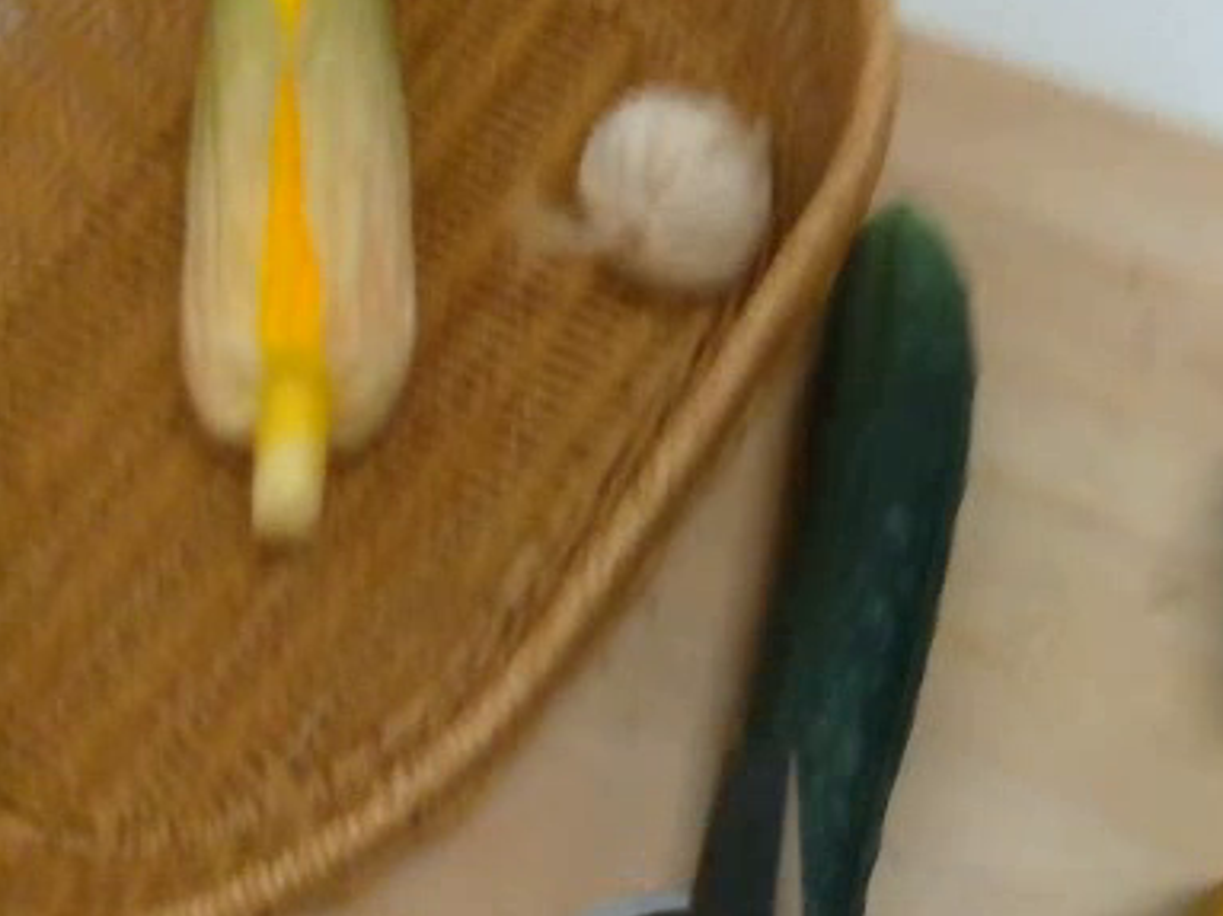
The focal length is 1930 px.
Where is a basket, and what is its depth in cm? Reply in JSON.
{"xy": [202, 722], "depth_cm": 45.9}
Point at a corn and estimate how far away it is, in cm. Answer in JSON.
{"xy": [301, 266], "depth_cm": 45.3}
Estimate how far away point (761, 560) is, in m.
0.475
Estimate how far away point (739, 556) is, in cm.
47.6
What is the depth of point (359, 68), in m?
0.487
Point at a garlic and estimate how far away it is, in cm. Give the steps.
Position in the image: (678, 170)
Edges: (581, 160), (770, 218)
Span in pixels = √((770 - 581)² + (218 - 160)²) = 198 px
Physical span ≈ 4.9 cm
Distance = focal length × physical span / span in pixels = 1930 × 4.9 / 198 = 47.8 cm
